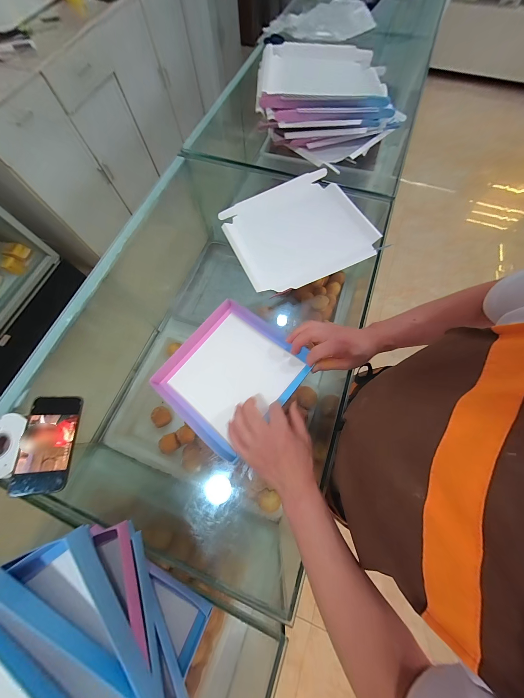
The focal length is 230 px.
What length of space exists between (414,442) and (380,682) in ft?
0.76

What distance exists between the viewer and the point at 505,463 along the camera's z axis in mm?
153

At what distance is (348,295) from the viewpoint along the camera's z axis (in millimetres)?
856

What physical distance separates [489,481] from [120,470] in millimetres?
804

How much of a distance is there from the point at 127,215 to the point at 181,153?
1.29 meters

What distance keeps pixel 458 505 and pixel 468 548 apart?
0.03 m

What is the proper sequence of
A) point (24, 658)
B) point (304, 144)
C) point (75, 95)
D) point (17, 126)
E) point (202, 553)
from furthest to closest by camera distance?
point (75, 95), point (17, 126), point (304, 144), point (202, 553), point (24, 658)

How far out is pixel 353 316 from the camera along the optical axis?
831 millimetres

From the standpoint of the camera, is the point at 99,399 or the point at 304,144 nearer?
the point at 304,144

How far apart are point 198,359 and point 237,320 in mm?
111

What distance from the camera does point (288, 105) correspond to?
55.8 cm

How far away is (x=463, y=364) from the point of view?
0.23m

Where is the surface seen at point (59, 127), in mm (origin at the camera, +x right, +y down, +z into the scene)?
(-1057, -1157, 1194)

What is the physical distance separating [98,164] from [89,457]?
5.649 ft

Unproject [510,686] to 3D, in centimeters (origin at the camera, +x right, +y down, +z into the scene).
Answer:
(14.0, 19.0, 12.9)

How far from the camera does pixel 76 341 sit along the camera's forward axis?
4.728 ft

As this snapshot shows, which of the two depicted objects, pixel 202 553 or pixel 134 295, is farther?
pixel 134 295

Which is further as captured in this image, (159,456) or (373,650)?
(159,456)

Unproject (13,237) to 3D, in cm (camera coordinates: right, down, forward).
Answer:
(-135.5, -60.8, 124.7)

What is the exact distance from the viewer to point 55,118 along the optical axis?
1165mm

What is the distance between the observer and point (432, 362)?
265 mm

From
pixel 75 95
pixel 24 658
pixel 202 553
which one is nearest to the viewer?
pixel 24 658

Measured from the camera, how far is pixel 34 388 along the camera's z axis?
1.28 metres
